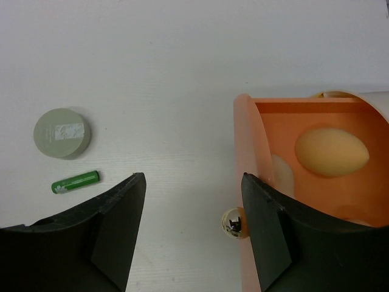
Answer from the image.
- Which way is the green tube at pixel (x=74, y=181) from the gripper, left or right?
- Left
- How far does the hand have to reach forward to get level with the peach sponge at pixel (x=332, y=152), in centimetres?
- 3.3 centimetres
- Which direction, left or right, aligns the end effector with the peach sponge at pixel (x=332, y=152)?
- Right
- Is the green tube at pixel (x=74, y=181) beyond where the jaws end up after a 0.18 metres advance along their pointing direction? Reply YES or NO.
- NO
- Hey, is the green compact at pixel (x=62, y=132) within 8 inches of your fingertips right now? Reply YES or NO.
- NO
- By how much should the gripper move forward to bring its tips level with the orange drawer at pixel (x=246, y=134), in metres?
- 0.038 metres
